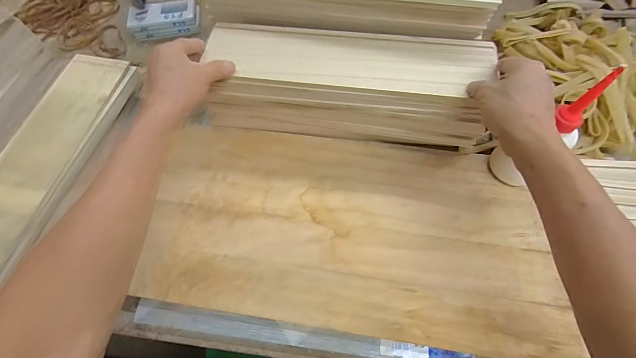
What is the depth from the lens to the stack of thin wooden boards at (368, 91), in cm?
42.4
